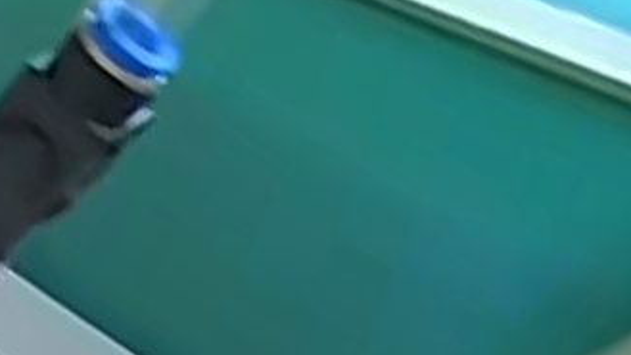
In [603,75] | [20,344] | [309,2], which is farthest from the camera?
[309,2]

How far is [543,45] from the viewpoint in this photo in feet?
2.74

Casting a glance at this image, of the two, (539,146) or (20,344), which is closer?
(20,344)

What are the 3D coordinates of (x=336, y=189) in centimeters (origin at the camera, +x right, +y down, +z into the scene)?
(1.3, 0.7, 96.7)

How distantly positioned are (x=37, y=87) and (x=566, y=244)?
2.186 ft

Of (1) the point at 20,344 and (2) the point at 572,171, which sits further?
(2) the point at 572,171

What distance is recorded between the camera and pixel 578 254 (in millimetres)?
840

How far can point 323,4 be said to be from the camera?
940mm

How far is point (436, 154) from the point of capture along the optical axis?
900 mm

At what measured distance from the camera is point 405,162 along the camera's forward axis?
0.92 metres

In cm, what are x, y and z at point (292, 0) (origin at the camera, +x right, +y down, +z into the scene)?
(-1.4, -10.9, 95.1)

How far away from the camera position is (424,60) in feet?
2.94

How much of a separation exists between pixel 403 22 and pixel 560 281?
17.9cm

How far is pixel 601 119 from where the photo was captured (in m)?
0.81

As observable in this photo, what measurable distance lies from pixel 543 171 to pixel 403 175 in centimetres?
10.2

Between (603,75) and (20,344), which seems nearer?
(20,344)

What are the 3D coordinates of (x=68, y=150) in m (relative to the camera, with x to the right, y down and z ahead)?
(-0.033, -0.004, 0.210)

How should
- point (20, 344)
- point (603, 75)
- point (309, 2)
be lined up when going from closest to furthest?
point (20, 344) < point (603, 75) < point (309, 2)

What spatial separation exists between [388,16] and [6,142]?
0.71 m

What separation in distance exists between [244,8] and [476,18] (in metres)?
0.17

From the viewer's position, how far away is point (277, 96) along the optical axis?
0.95 metres

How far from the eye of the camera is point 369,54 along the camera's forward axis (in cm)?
92.0
